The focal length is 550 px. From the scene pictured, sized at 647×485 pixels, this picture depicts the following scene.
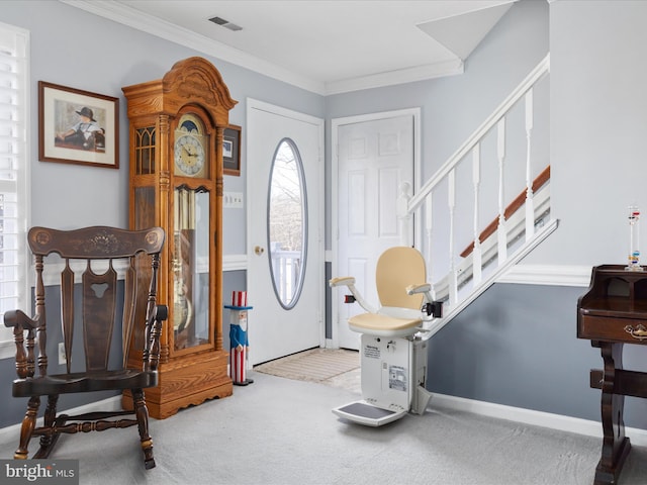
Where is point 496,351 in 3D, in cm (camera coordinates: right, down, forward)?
(102, 64, 326)

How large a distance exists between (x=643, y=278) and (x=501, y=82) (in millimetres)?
2290

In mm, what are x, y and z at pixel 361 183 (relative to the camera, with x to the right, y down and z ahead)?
(349, -545, 5098)

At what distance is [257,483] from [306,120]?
343 centimetres

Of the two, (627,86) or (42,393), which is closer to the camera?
(42,393)

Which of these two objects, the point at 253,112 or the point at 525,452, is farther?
the point at 253,112

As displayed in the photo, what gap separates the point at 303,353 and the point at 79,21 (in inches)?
126

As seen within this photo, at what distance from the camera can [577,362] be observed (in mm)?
3020

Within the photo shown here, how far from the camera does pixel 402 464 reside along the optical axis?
2.64 metres

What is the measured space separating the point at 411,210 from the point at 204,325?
154cm

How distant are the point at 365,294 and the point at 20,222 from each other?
9.87 feet

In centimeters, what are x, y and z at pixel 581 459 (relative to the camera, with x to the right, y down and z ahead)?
(125, 105, 268)

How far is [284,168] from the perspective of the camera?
16.2 feet

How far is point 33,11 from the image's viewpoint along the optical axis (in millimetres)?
3000

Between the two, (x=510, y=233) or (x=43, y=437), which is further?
(x=510, y=233)

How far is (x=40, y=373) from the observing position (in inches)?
106

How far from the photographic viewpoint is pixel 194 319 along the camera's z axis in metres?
3.56

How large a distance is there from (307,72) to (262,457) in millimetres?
3357

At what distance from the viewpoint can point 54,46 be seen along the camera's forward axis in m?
3.10

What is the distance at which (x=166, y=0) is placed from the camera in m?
3.34

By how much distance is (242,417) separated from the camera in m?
3.30

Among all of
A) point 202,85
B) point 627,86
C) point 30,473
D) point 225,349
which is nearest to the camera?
point 30,473

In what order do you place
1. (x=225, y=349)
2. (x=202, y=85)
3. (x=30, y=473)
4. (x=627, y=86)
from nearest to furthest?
(x=30, y=473) → (x=627, y=86) → (x=202, y=85) → (x=225, y=349)
